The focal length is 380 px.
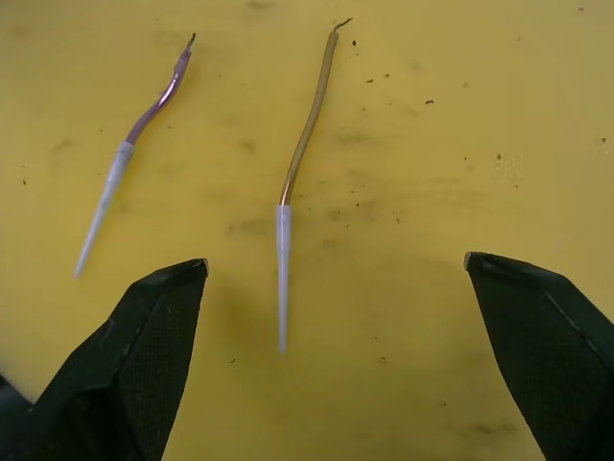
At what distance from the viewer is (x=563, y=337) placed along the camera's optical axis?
66 millimetres

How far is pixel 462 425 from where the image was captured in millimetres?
102

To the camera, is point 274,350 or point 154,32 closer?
point 274,350

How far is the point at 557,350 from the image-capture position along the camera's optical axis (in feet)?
0.220

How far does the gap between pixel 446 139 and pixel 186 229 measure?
3.76 inches

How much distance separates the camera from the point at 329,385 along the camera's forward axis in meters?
0.106

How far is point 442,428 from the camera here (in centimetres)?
10.3

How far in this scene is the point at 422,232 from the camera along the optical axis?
122 mm

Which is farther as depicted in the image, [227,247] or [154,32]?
[154,32]

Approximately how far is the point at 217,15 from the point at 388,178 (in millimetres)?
91

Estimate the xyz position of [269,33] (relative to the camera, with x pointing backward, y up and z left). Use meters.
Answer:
(-0.141, 0.074, 0.015)

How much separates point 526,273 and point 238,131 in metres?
0.097

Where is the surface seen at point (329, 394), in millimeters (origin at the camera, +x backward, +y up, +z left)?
(-106, -47, -6)

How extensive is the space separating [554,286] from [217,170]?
0.099 metres

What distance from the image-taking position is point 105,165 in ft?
0.398

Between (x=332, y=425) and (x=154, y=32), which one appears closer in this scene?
(x=332, y=425)

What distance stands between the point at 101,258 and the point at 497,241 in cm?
12.7

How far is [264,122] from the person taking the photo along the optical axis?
130 millimetres

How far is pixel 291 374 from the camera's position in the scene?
106 millimetres

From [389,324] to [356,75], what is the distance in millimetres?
90

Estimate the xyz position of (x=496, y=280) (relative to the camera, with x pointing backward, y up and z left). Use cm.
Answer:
(-8.8, -1.3, -4.5)
